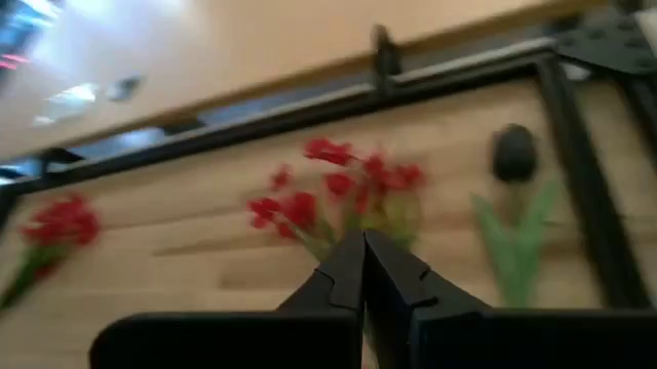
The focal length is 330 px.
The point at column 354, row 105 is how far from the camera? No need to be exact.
Around 14 inches.
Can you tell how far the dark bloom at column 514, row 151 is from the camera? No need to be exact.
Around 11 inches.
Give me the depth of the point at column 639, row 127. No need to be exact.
Around 10 inches.
